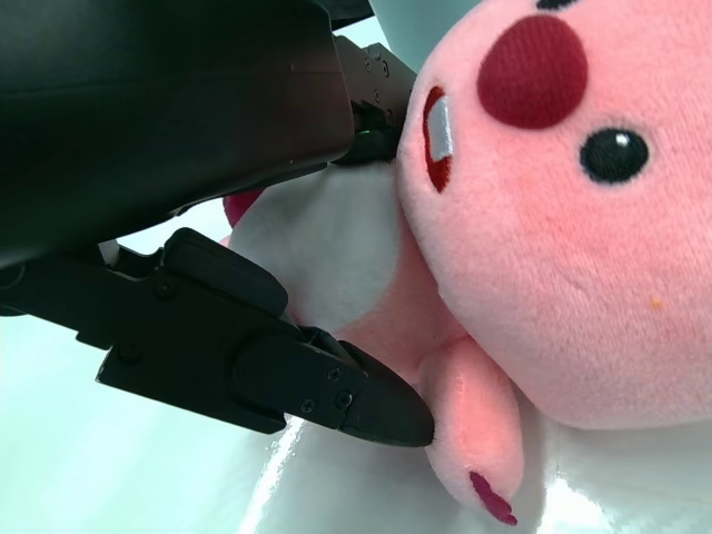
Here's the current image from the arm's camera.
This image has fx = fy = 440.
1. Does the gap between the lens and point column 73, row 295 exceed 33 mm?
Yes.
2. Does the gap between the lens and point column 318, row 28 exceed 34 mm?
Yes.
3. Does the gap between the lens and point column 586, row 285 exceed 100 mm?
No.
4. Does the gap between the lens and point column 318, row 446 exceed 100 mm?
Yes.
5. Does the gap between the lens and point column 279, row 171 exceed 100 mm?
No.
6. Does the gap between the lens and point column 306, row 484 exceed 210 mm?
No.
